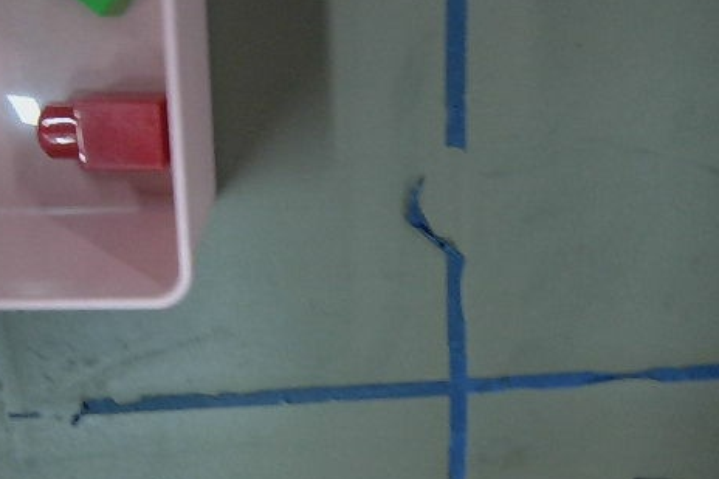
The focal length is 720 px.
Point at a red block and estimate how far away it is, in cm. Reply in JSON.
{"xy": [107, 130], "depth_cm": 31.7}
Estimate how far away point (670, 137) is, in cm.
35.6
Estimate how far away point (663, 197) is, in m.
0.366
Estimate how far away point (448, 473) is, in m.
0.417
